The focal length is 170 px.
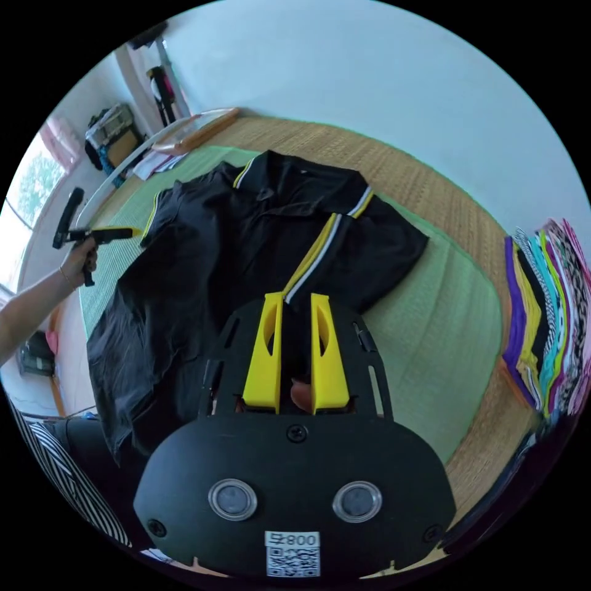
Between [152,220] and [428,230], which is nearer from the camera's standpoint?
[428,230]

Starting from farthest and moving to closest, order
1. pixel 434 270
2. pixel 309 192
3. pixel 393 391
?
pixel 309 192 > pixel 434 270 > pixel 393 391

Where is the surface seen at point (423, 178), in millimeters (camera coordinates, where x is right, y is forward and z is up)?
(375, 355, 366)

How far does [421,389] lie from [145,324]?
56.4 cm

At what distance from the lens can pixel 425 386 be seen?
0.229 m

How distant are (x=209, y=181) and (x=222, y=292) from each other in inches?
14.08

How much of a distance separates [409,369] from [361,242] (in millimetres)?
240

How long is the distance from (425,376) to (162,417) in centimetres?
50.0

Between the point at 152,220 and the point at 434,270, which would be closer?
the point at 434,270

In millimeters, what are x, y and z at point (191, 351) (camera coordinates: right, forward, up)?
(-191, 267, -91)

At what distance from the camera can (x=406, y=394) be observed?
0.230 meters

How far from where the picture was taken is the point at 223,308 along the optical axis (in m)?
0.285

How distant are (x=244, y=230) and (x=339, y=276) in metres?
0.215

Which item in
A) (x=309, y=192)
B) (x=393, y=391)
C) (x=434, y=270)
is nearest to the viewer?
(x=393, y=391)

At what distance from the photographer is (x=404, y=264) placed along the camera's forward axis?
0.278 m

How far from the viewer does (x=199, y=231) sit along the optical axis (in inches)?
13.46

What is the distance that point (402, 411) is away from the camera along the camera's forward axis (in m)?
0.222

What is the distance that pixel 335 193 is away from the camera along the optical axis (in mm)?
335

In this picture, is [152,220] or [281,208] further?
[152,220]

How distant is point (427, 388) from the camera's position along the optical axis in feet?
0.746

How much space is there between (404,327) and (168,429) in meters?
0.484

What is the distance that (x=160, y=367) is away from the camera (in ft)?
0.851

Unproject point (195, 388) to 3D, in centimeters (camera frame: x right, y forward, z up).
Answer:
(-18.0, 24.6, -15.4)
